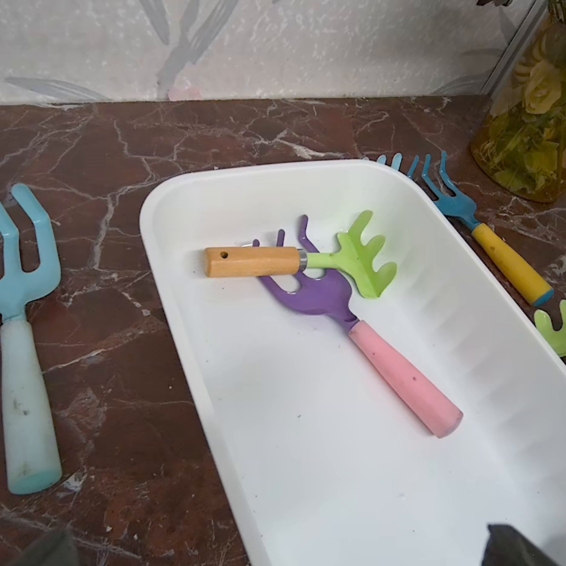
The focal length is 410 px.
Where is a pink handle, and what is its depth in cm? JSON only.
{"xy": [425, 400], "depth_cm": 30.1}
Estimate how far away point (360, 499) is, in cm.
27.2
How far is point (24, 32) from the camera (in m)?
0.396
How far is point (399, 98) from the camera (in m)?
0.624
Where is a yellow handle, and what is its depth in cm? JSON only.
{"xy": [510, 263], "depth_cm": 43.7}
